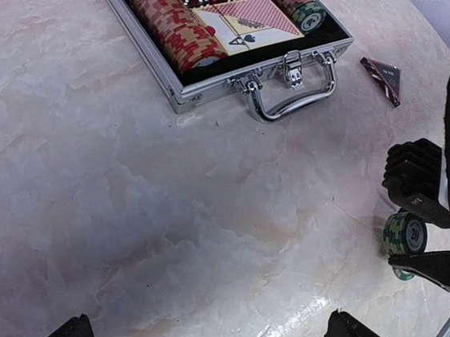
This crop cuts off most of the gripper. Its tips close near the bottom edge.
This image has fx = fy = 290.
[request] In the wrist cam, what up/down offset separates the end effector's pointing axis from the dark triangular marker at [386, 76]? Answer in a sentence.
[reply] I'd say 9.3 centimetres up.
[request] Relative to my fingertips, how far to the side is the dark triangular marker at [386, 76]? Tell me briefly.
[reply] 21.1 centimetres to the right, roughly.
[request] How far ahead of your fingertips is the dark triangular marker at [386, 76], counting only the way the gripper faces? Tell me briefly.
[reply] 23.7 centimetres more.
